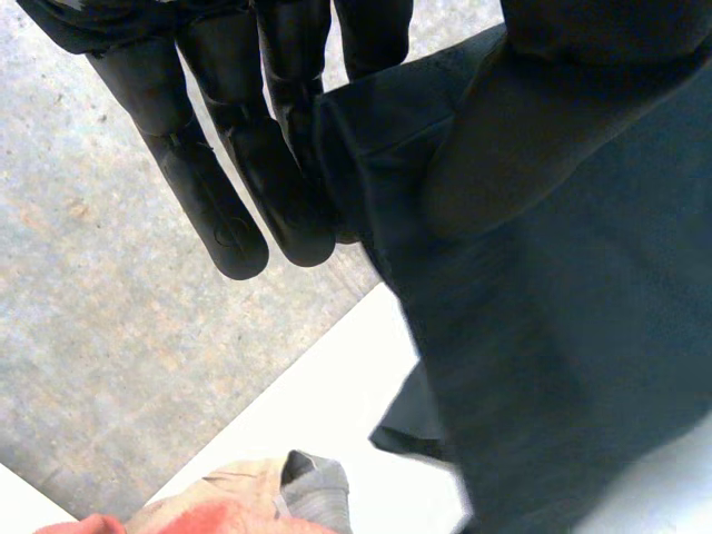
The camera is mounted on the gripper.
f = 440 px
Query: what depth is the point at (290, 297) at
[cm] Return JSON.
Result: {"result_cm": 76.4}
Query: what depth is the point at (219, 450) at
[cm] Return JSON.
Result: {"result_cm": 68.3}
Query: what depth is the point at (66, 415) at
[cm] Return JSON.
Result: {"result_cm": 65.4}
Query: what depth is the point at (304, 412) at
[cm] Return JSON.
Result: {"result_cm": 59.9}
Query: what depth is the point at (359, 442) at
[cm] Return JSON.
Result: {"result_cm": 46.5}
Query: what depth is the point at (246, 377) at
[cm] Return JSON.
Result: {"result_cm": 74.6}
